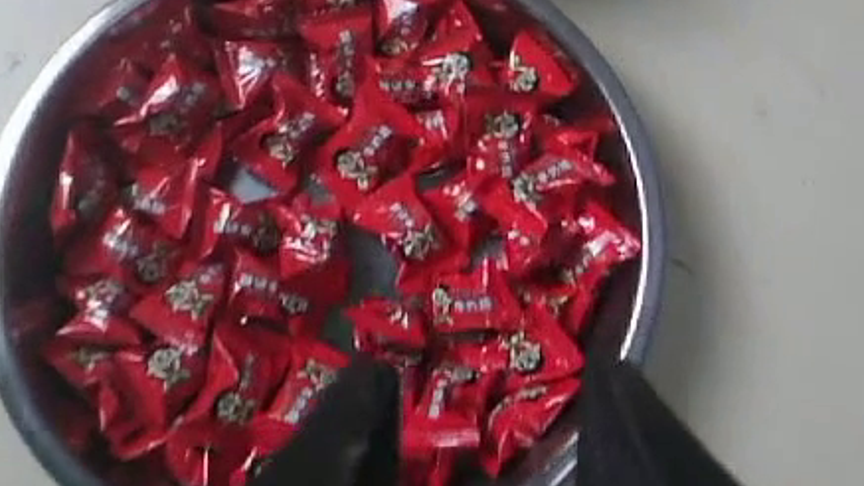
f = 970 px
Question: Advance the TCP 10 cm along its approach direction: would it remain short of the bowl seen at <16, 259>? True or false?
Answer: True.

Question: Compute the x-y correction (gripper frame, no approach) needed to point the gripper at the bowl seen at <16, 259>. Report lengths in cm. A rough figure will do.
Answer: 16 cm to the left; 8 cm down.

